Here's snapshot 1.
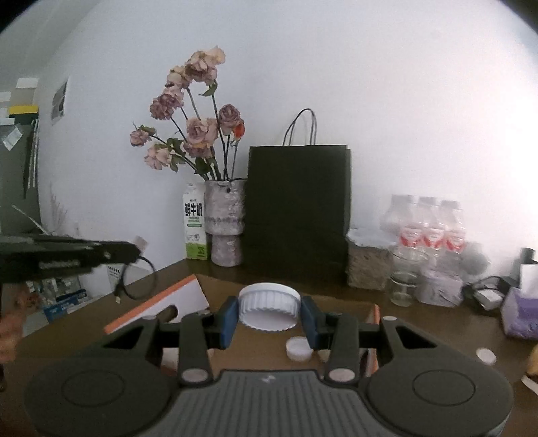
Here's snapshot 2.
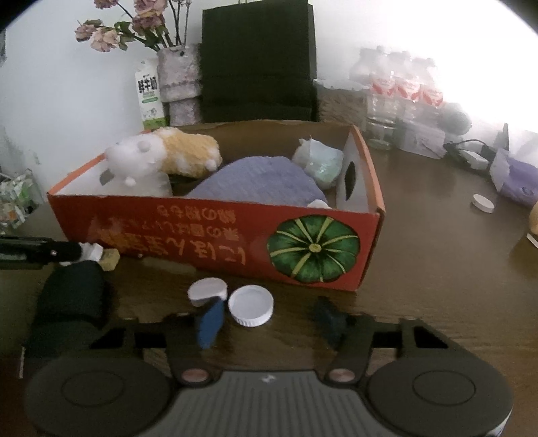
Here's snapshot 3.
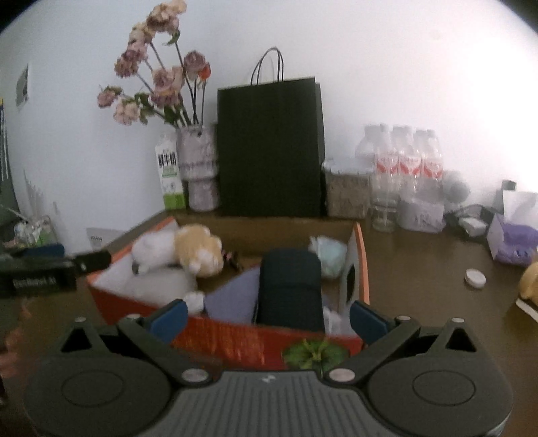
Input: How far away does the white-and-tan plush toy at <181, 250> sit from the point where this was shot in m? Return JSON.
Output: {"estimate_m": 0.321}
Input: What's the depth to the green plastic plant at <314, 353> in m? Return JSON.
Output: {"estimate_m": 0.193}
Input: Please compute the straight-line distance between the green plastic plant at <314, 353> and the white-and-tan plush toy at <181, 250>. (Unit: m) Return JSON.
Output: {"estimate_m": 0.217}
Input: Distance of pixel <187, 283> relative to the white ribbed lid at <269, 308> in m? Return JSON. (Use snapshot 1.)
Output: {"estimate_m": 0.346}
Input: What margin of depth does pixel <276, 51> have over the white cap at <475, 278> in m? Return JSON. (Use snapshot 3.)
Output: {"estimate_m": 0.218}
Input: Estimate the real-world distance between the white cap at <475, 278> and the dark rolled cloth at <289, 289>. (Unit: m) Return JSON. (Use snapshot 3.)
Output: {"estimate_m": 0.319}
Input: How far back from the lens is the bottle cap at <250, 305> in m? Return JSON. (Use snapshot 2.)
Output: {"estimate_m": 0.165}
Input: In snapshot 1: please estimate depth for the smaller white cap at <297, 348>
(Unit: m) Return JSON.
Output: {"estimate_m": 0.341}
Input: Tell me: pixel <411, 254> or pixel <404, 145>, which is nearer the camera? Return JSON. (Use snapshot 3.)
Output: {"estimate": "pixel <411, 254>"}
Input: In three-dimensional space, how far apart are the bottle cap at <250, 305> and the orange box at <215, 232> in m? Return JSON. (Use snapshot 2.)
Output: {"estimate_m": 0.055}
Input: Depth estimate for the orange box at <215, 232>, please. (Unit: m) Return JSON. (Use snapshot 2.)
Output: {"estimate_m": 0.167}
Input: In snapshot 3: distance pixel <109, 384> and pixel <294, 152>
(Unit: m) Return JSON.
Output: {"estimate_m": 0.552}
